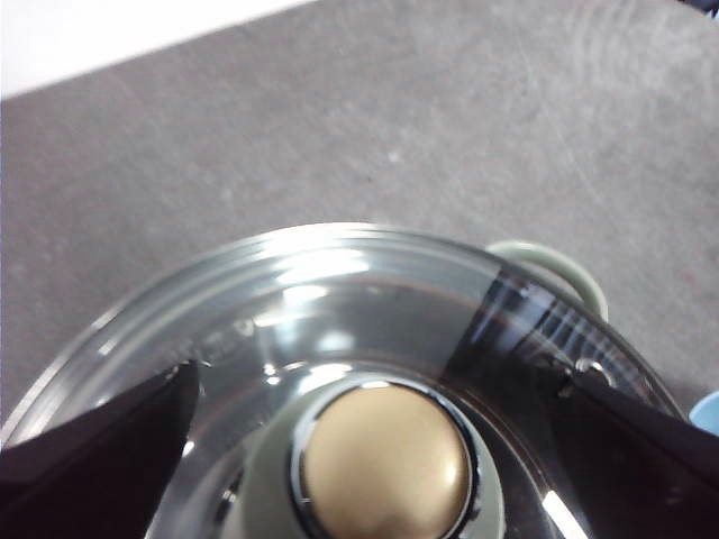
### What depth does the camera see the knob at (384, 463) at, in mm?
119

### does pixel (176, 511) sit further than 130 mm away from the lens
Yes

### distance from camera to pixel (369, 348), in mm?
231

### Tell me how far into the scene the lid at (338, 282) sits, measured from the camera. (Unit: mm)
223

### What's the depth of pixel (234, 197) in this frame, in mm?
422

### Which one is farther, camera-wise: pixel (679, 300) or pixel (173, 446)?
pixel (679, 300)

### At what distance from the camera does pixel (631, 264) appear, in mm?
411

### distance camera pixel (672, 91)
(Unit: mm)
561

